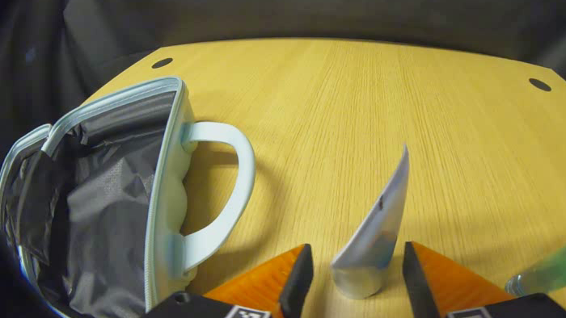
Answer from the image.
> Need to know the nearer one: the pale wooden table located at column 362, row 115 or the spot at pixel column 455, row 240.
The spot at pixel column 455, row 240
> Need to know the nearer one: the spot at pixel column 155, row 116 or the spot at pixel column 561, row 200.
The spot at pixel column 561, row 200
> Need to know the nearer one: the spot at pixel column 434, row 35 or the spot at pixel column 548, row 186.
The spot at pixel column 548, row 186
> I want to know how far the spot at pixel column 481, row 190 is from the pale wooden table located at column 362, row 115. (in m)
Approx. 0.162 metres
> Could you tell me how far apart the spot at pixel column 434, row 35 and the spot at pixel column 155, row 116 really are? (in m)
Approx. 0.527 metres
